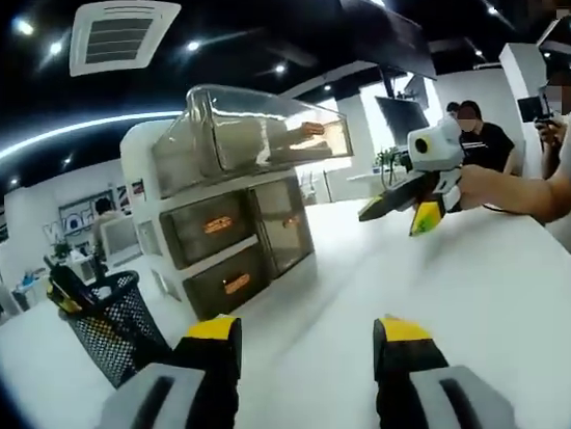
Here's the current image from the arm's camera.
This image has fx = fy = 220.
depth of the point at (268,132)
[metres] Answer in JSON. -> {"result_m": 0.152}
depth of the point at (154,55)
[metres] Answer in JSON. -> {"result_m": 1.790}
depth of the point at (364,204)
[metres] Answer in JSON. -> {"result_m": 0.682}
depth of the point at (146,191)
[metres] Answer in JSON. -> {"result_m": 0.188}
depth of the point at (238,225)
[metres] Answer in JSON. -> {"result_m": 0.255}
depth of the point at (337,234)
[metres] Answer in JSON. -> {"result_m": 0.453}
